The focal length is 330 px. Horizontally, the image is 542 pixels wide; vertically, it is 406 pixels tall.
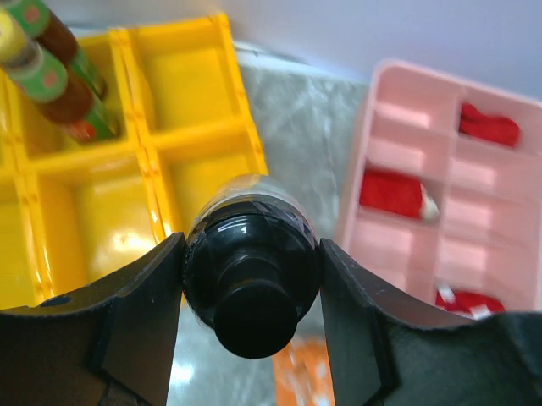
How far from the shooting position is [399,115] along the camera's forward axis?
0.47 meters

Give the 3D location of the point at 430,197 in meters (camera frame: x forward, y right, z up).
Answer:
(0.404, 0.197, 0.009)

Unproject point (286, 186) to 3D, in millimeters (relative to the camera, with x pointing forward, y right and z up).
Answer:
(440, 22, 25)

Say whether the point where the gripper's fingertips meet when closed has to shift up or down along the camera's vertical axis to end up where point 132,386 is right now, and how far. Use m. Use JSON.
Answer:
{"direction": "down", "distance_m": 0.030}

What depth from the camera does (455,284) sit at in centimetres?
43.5

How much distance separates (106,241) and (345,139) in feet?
1.10

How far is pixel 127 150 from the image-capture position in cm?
34.1

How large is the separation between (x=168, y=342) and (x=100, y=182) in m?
0.35

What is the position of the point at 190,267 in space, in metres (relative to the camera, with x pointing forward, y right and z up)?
(0.123, -0.030, -0.023)

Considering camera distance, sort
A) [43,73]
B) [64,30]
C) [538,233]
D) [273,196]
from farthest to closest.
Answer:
[538,233] > [64,30] > [43,73] > [273,196]

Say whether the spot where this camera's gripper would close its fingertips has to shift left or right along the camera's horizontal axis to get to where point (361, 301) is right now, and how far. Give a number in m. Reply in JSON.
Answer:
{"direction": "right", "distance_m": 0.029}

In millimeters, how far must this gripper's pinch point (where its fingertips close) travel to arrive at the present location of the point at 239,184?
32

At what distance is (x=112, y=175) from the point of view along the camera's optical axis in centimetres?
39.2

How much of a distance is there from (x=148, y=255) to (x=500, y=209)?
1.567 feet

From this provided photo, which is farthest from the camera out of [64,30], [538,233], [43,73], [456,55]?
[456,55]

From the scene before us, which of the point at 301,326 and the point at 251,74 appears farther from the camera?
the point at 251,74

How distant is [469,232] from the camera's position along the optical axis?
455 mm

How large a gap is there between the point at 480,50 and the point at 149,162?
0.42 metres

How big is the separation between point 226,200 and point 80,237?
0.34 metres

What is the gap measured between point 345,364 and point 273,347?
22mm

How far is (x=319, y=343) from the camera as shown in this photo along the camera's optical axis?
1.251 ft

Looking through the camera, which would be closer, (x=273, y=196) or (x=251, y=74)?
(x=273, y=196)

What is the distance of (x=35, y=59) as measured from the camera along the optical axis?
10.22 inches

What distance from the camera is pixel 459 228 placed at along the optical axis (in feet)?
1.49

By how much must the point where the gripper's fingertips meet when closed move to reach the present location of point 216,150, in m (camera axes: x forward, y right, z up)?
(0.254, -0.059, 0.085)

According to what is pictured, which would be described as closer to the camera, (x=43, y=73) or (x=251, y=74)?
(x=43, y=73)

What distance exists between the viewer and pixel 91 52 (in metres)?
0.41
